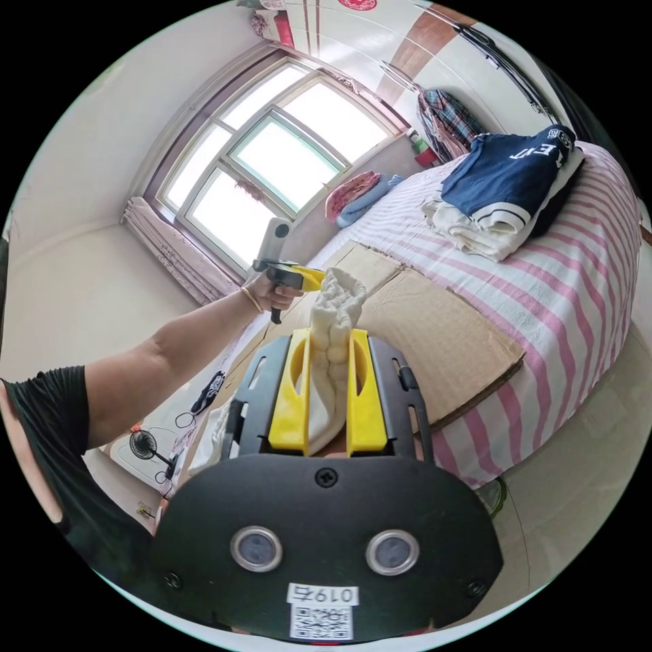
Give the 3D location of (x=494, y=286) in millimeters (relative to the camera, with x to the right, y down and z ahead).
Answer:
(364, -102, 307)

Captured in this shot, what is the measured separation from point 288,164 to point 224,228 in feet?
5.805

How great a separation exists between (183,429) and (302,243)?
10.831ft

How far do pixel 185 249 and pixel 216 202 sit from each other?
1144 mm

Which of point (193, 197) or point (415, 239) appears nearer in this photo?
point (415, 239)

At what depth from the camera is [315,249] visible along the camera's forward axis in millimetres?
3069

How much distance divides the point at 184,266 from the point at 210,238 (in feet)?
2.709

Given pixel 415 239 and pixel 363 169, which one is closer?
pixel 415 239

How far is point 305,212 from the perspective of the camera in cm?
282.3

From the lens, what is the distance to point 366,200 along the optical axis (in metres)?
2.018

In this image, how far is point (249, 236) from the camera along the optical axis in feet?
10.822

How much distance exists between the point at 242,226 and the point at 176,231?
53.59 inches

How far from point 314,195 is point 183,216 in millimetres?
2899

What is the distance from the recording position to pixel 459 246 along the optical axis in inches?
17.30

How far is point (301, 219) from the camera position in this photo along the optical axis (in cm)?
284.9

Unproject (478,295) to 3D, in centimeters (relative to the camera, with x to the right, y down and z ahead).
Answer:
(33.5, -8.3, 33.2)

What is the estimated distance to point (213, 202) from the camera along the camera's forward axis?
289.6 cm

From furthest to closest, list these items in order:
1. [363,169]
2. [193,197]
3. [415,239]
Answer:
[193,197] > [363,169] > [415,239]

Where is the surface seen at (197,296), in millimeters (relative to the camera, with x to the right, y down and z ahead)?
(-2573, -751, 3278)

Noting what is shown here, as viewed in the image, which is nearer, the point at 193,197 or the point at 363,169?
the point at 363,169

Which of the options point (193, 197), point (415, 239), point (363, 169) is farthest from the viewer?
point (193, 197)

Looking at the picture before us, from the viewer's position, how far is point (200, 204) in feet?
9.548

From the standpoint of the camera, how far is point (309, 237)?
9.802ft
